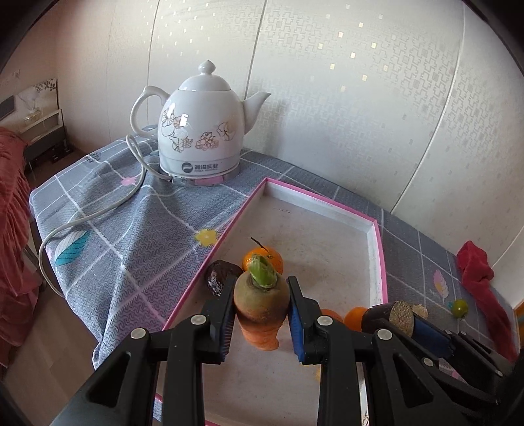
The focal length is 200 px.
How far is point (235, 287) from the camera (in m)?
0.10
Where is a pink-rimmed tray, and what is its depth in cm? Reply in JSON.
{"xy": [328, 244], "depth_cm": 25.9}
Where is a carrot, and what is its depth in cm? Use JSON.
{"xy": [261, 295], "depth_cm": 9.1}
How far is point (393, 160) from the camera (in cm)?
31.2
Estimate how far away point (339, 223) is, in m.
0.30
